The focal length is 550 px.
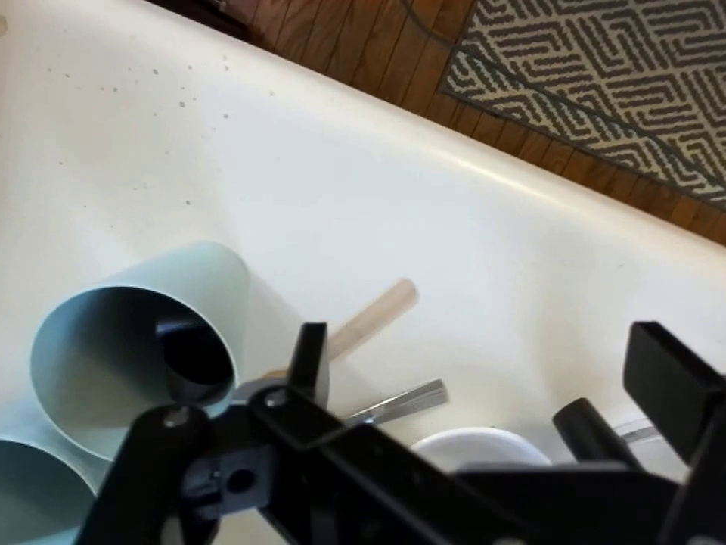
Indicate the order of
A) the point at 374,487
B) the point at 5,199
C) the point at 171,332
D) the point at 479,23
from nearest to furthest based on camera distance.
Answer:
the point at 374,487
the point at 171,332
the point at 5,199
the point at 479,23

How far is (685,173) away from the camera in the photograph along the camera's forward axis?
4.114 feet

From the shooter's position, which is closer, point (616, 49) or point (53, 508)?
point (53, 508)

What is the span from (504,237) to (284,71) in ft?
0.55

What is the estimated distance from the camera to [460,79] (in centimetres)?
118.8

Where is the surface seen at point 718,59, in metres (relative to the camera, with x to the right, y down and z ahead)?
(0.760, -0.455, 1.174)

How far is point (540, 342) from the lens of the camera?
1.233ft

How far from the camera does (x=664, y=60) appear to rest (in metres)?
1.17

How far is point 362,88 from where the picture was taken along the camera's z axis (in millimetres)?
1194

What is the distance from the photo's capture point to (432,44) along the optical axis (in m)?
1.17

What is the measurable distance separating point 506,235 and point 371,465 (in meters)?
0.28

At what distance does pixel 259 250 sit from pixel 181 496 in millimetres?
273

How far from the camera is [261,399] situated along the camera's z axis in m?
0.11

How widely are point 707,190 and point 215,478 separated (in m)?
1.44

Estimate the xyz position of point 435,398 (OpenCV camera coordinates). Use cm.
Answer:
(5.1, 8.8, 38.6)

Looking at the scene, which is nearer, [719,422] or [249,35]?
[719,422]

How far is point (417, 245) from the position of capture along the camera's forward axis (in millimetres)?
354

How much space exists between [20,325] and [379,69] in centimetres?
96.9

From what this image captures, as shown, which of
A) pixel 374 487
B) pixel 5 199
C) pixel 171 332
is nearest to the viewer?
pixel 374 487

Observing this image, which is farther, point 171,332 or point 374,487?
point 171,332

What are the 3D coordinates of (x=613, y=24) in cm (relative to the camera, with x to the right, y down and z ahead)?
(52.4, -51.8, 115.3)

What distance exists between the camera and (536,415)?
39.4 cm

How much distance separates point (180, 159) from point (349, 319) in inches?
5.75
